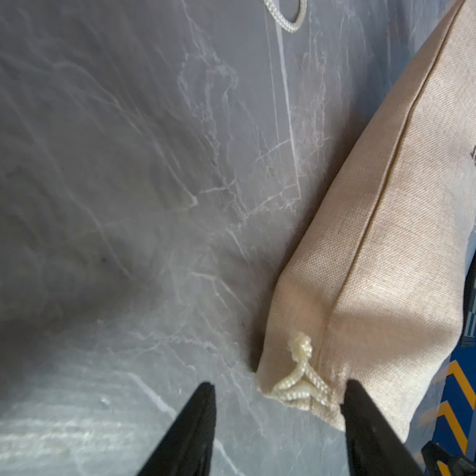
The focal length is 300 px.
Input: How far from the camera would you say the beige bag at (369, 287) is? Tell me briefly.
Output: Close to 15.5 cm.
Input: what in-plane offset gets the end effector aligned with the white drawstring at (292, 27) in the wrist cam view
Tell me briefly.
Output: It needs 0.5 cm to the right and 10.4 cm up.
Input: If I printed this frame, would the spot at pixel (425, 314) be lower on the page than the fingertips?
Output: No.
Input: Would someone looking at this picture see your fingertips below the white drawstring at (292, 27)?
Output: Yes.
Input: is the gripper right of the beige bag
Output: no
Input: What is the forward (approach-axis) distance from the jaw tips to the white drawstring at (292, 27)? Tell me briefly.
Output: Roughly 11.0 cm.
